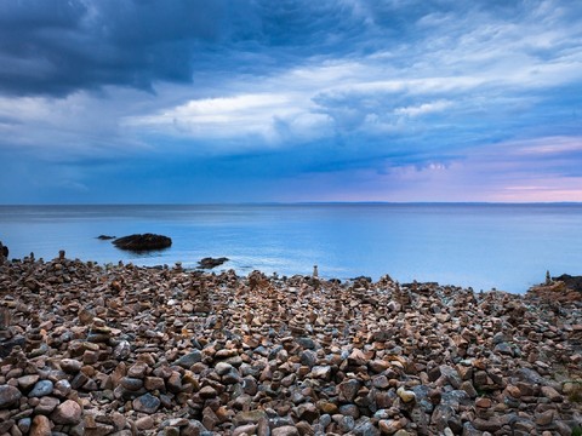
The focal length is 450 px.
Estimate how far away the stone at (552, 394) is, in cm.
524.6
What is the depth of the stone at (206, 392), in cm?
472.3
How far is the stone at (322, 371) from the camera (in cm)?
527.0
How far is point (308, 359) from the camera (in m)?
5.633
